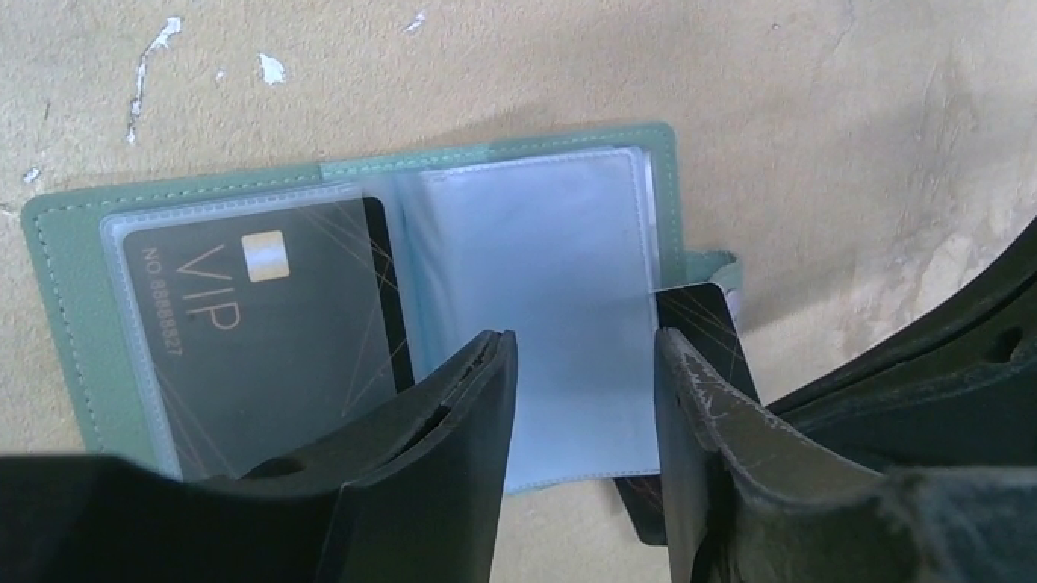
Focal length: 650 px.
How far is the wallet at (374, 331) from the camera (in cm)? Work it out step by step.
Physical span ≈ 18.1 cm
Endpoints: (63, 368), (739, 288)
Span in the image = √((739 - 63)² + (368 - 288)²) = 681 px
Depth = focal length × physical span / span in the image = 650 × 18.1 / 681 = 17.3 cm
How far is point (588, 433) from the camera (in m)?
0.19
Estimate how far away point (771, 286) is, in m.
0.23
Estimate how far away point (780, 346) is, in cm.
23.5
